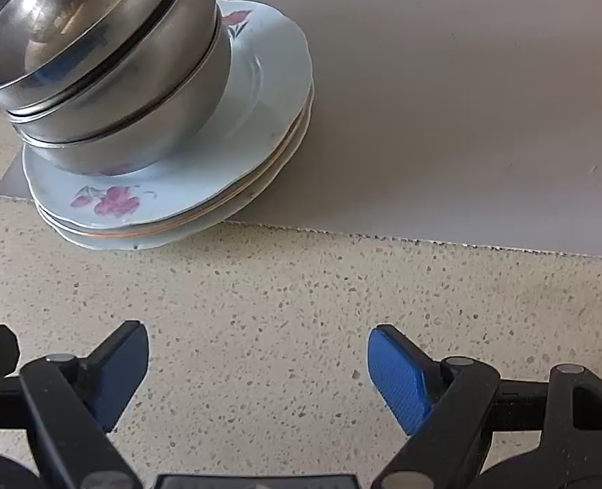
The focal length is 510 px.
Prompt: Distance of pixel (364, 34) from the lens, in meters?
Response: 0.306 m

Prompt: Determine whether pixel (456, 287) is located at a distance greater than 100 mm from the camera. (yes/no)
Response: yes

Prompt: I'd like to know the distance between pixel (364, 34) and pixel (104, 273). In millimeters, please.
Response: 214 mm

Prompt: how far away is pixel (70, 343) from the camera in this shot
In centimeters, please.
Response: 22.8 cm

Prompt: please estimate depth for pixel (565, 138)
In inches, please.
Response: 9.4 in

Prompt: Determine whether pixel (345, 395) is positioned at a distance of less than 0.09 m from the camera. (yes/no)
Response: no

